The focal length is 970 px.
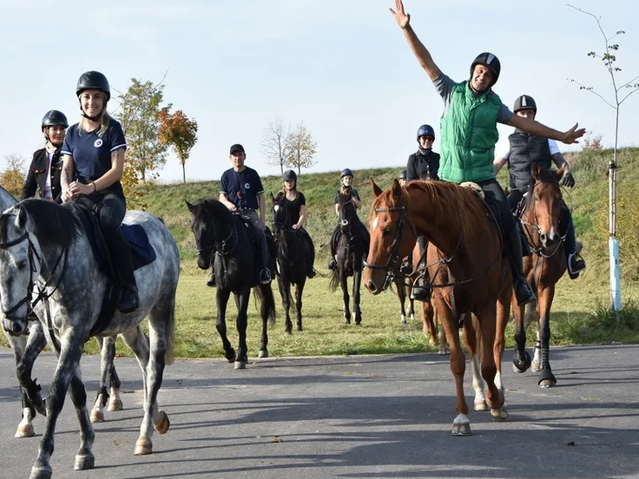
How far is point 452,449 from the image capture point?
317 inches

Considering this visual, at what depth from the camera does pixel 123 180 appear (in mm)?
26334

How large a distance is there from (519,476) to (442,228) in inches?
101

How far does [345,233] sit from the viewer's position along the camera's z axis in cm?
2097

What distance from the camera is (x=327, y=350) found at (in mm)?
15325

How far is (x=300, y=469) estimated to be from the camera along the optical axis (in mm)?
7531

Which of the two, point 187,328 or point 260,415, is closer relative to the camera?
point 260,415

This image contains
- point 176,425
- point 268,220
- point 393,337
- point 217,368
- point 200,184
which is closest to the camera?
point 176,425

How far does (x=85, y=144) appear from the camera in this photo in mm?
8587

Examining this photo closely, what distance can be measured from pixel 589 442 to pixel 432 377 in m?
4.11

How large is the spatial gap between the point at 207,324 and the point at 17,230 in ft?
43.9

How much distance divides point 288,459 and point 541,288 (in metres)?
5.65

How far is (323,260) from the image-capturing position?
42456 mm

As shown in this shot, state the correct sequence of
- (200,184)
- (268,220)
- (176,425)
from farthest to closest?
(200,184), (268,220), (176,425)

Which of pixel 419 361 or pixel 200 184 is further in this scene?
pixel 200 184

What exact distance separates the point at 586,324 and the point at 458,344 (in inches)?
340

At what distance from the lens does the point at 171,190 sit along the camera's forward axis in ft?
253

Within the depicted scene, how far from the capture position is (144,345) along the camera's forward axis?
951 cm

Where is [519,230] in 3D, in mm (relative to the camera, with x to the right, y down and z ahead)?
(2028, -93, 9985)

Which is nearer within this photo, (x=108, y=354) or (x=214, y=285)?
(x=108, y=354)

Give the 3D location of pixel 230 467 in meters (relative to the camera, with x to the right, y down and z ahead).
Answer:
(-0.70, 1.80, 7.66)

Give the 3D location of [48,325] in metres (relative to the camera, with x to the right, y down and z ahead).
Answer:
(-2.20, 0.70, 7.82)

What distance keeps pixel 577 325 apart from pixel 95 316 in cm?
1095
